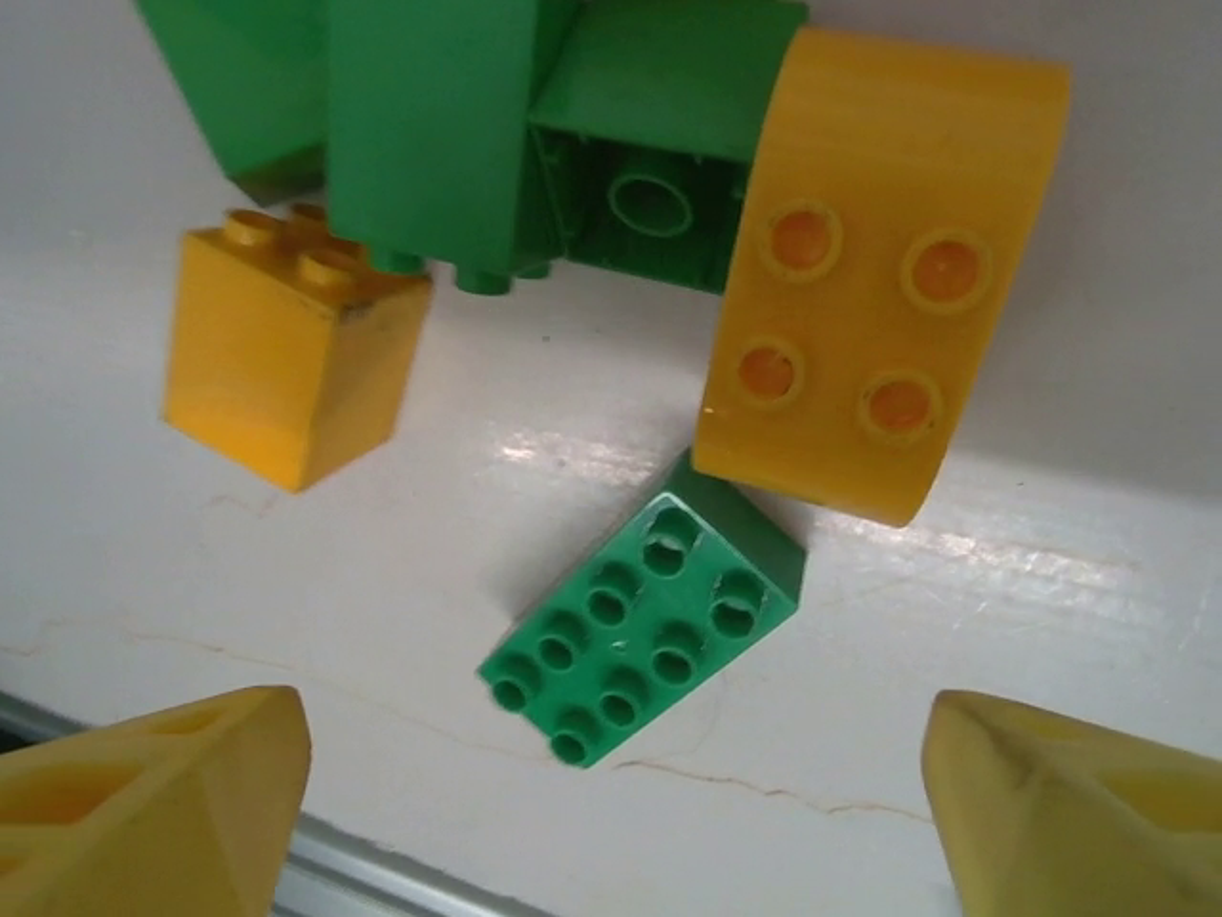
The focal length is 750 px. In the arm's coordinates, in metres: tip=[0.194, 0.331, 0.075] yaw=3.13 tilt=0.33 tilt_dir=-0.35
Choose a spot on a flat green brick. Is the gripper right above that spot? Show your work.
Flat green brick: at (640, 631)
Spot straight below the gripper: (690, 571)
Gap right in the image: about -0.009 m
Gap up in the image: about -0.015 m
Image right, in the arm's axes = (cos(yaw), sin(yaw)) = (cos(3.13), sin(3.13)) = (-1.000, 0.012)
Image up, in the arm's axes = (-sin(yaw), cos(yaw)) = (-0.012, -1.000)
Move = gap right * image right + gap up * image up = -0.009 * (-1.000, 0.012) + (-0.015) * (-0.012, -1.000) = (0.009, 0.015) m
New position = tip + move = (0.194, 0.331) + (0.009, 0.015) = (0.203, 0.346) m
Length of the move = sqrt(0.009^2 + 0.015^2) = 0.017 m
Lined up (within 0.02 m)? 0.017 < 0.02, so yes
